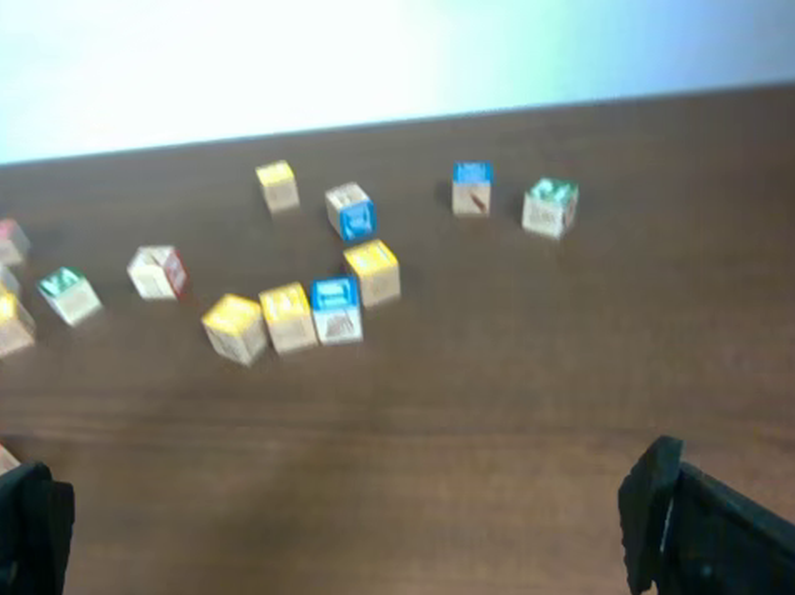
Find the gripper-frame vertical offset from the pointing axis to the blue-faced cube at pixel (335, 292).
Down: 3.1 inches.
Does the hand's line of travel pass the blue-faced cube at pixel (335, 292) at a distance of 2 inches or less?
No.
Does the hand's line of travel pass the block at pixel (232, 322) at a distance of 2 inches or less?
No.
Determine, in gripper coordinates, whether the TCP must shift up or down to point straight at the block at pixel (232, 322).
Down.
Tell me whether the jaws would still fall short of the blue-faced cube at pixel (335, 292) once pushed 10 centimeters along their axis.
Yes.
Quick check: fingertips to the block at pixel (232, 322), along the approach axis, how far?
10.0 inches.
